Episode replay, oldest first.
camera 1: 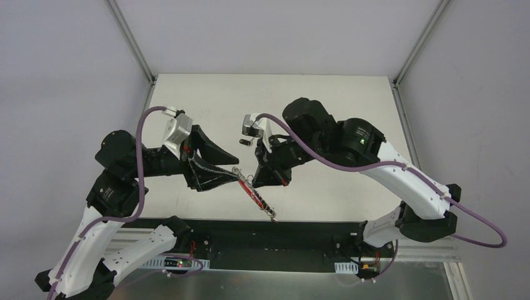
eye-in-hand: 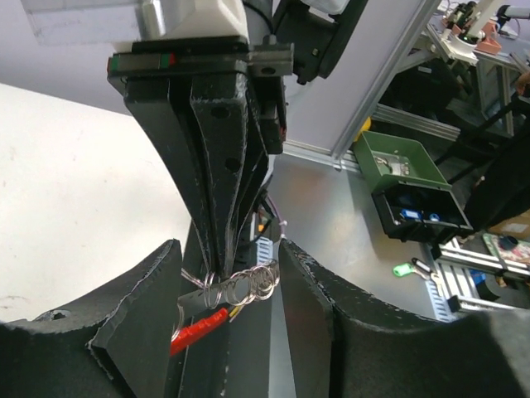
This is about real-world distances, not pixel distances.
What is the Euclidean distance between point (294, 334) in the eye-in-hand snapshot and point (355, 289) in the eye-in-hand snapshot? 1.3 inches
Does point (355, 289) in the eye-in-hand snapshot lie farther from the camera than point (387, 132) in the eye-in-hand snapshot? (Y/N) N
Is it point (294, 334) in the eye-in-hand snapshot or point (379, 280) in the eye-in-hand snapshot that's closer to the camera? point (294, 334) in the eye-in-hand snapshot
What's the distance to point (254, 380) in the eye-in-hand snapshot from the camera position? 20.8 inches
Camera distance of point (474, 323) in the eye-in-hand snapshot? 1.4 inches
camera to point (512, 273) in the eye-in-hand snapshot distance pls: 34.3 inches
